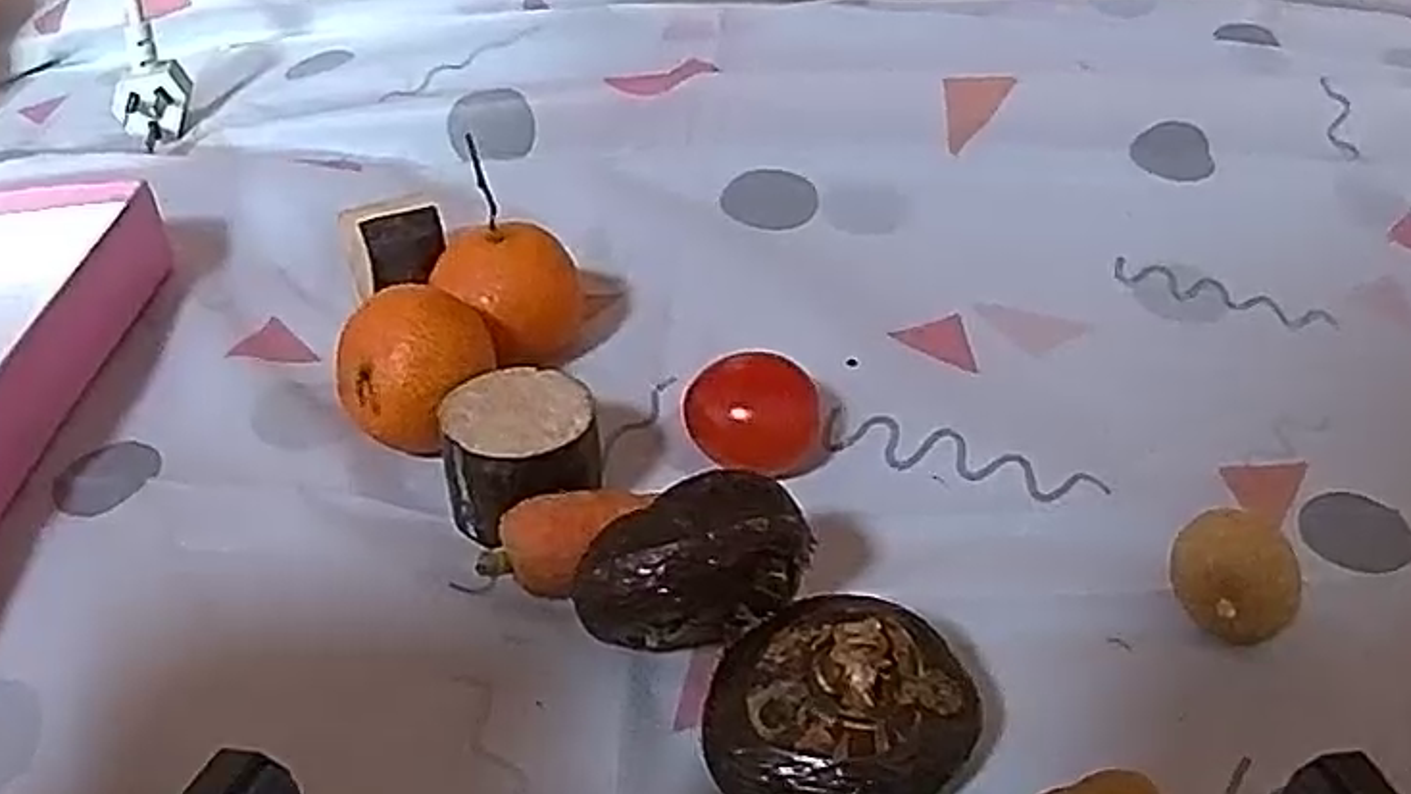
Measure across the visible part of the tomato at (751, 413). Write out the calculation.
Real span ≈ 3.1 cm
Edges: (685, 413), (821, 413)
Apparent span = 821 - 685 = 136 px
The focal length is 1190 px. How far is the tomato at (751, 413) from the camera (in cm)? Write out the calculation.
Distance from the camera = focal length * real span / apparent span = 1190 * 3.1 / 136 = 27.1 cm
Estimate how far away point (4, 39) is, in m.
0.48
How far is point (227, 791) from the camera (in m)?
0.09
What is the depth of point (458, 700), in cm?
21.6
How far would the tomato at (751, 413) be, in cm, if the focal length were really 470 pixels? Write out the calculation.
Distance from the camera = focal length * real span / apparent span = 470 * 3.1 / 136 = 10.7 cm
